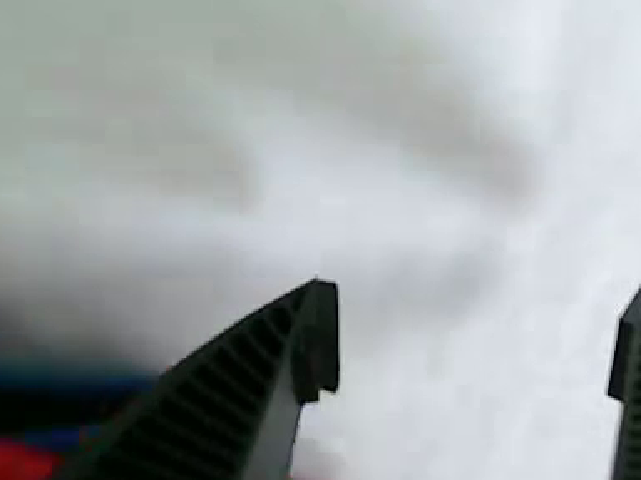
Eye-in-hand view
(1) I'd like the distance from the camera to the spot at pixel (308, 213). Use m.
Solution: 0.133 meters
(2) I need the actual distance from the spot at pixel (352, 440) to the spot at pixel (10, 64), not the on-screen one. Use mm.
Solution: 98 millimeters
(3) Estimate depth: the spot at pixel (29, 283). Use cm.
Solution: 14.3 centimeters
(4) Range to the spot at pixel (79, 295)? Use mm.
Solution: 144 millimeters
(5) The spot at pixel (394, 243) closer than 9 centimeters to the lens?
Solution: no
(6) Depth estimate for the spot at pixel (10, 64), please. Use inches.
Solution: 4.8 inches
